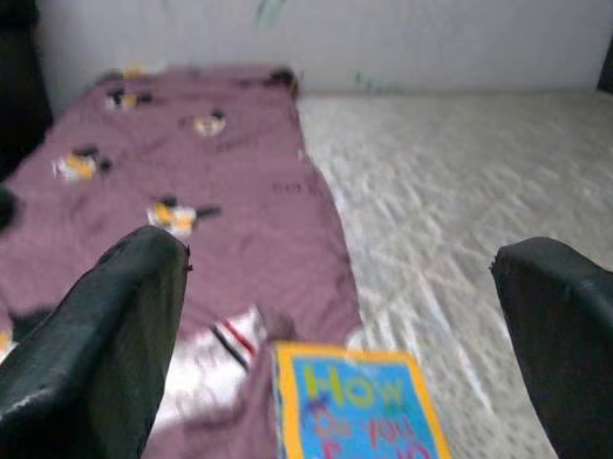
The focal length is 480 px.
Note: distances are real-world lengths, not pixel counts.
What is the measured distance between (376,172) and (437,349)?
0.52 metres

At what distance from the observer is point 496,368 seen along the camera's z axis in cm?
55.0

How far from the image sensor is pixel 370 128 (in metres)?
1.27

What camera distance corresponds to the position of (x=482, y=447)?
1.522ft

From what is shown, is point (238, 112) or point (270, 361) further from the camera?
point (238, 112)

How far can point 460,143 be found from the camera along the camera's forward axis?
1183 mm

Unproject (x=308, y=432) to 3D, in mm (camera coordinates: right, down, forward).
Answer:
(2, 184, 430)

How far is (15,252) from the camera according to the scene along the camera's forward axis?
71.7 centimetres

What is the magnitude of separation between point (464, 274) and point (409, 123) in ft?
2.32

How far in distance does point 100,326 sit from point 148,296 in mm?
13

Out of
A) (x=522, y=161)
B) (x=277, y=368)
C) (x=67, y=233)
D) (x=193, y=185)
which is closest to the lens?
(x=277, y=368)

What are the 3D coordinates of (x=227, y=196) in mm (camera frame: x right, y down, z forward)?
(-143, -61, 873)

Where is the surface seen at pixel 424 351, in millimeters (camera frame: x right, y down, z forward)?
(143, 148, 575)

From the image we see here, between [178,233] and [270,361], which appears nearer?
[270,361]

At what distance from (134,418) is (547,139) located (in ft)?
4.40

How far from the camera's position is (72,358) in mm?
59

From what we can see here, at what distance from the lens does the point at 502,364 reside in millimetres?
555

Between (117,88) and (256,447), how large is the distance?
3.891 ft

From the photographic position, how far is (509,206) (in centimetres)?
89.3

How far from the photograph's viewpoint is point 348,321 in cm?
58.8

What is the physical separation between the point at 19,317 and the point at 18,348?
24.68 inches

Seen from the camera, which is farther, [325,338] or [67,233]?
[67,233]

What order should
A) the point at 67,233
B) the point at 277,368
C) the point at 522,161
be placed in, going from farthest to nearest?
the point at 522,161
the point at 67,233
the point at 277,368
